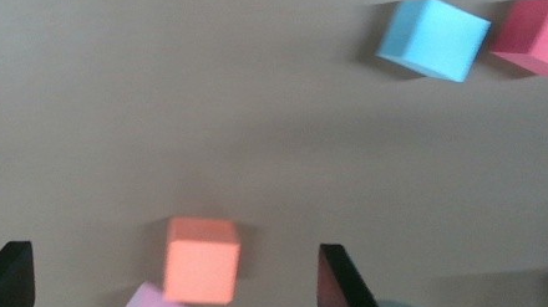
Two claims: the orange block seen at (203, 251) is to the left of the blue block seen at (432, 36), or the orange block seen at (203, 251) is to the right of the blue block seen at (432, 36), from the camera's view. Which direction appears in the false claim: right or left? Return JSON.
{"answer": "right"}

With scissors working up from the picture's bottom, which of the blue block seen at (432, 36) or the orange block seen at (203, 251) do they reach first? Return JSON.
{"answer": "the orange block"}

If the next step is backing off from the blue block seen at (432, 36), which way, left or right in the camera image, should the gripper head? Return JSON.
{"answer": "left"}

